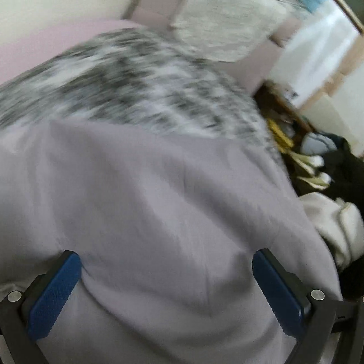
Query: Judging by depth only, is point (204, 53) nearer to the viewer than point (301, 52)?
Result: Yes.
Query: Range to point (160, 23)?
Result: 87.5 cm.
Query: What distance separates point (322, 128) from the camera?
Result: 179.8 cm.
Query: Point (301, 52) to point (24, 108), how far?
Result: 210.0 cm.
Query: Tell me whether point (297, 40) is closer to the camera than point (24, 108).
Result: No.
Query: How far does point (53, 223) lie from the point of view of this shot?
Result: 12.4 cm.
